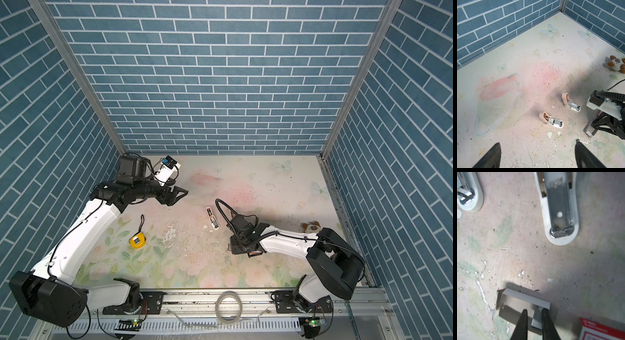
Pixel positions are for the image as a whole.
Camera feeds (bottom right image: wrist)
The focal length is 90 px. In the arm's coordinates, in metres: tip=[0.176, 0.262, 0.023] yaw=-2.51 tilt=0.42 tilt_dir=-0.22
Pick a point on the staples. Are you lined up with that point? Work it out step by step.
Staples: at (537, 318)
Where the gripper would land: (532, 314)
Error right in the picture ~ 0.006 m
Error up in the picture ~ -0.002 m
Picture right, in the arm's axes = (cos(yaw), sin(yaw)) = (cos(-2.51), sin(-2.51)) = (-0.807, -0.590)
Picture up, in the arm's axes = (-sin(yaw), cos(yaw)) = (0.590, -0.807)
Move = error right * picture right + error up * picture up = 0.006 * (-0.807, -0.590) + (-0.002) * (0.590, -0.807) = (-0.006, -0.002) m
New position = tip + move = (0.176, 0.262) + (-0.006, -0.002) = (0.170, 0.260) m
Distance to move = sqrt((-0.006)**2 + (-0.002)**2) = 0.006 m
Lined up (within 0.02 m)? 0.006 < 0.02, so yes
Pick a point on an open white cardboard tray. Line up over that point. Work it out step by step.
Open white cardboard tray: at (524, 298)
Where the gripper would land: (532, 314)
Error right in the picture ~ -0.010 m
Error up in the picture ~ 0.011 m
Picture right, in the arm's axes = (cos(yaw), sin(yaw)) = (cos(-2.51), sin(-2.51)) = (-0.807, -0.590)
Picture up, in the arm's axes = (-sin(yaw), cos(yaw)) = (0.590, -0.807)
Move = error right * picture right + error up * picture up = -0.010 * (-0.807, -0.590) + 0.011 * (0.590, -0.807) = (0.015, -0.003) m
New position = tip + move = (0.176, 0.262) + (0.015, -0.003) = (0.191, 0.259) m
Distance to move = sqrt(0.015**2 + (-0.003)**2) = 0.015 m
Lined up before the move (within 0.02 m)? 0.015 < 0.02, so yes
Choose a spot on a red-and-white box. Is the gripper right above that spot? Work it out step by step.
Red-and-white box: at (607, 330)
Where the gripper would land: (532, 314)
Error right in the picture ~ 0.068 m
Error up in the picture ~ -0.007 m
Picture right, in the arm's axes = (cos(yaw), sin(yaw)) = (cos(-2.51), sin(-2.51)) = (-0.807, -0.590)
Picture up, in the arm's axes = (-sin(yaw), cos(yaw)) = (0.590, -0.807)
Move = error right * picture right + error up * picture up = 0.068 * (-0.807, -0.590) + (-0.007) * (0.590, -0.807) = (-0.059, -0.034) m
New position = tip + move = (0.176, 0.262) + (-0.059, -0.034) = (0.117, 0.228) m
Distance to move = sqrt((-0.059)**2 + (-0.034)**2) = 0.068 m
Lined up (within 0.02 m)? 0.068 >= 0.02, so no
